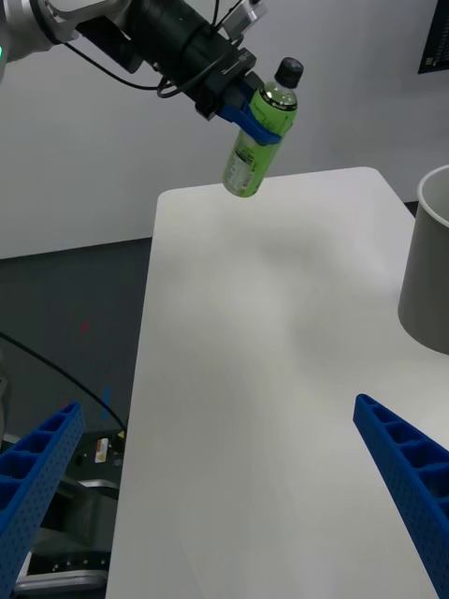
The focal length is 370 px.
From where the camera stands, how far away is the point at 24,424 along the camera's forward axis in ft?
4.47

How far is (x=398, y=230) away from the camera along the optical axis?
29.98 inches

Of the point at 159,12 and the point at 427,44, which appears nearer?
the point at 159,12

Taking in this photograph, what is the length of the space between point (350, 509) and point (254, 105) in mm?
464

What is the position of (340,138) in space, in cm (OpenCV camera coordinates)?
(57.8, -79.0, 175.5)

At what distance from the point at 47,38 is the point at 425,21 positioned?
1.70 meters

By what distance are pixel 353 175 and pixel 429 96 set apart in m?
1.17

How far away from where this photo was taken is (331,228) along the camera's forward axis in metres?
0.78

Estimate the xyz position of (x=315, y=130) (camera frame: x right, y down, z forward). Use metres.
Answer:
(0.445, -0.805, 1.711)

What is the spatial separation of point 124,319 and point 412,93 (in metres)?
1.67

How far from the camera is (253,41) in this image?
138.0 centimetres

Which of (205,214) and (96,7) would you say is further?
(205,214)

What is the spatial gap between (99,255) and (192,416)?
1634 mm

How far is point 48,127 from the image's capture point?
5.033 feet

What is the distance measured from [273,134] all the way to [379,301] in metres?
0.35

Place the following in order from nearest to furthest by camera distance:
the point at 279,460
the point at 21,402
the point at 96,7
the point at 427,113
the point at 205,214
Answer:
the point at 96,7 → the point at 279,460 → the point at 205,214 → the point at 21,402 → the point at 427,113

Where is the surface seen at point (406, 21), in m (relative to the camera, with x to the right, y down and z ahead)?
(0.742, -1.121, 1.455)

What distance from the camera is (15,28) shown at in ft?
1.19

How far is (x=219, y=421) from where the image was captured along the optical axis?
19.27 inches

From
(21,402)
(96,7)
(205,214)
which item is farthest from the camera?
(21,402)

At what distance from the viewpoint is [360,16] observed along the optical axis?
1.41 meters

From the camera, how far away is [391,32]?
1.47m

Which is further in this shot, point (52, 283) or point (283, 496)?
point (52, 283)
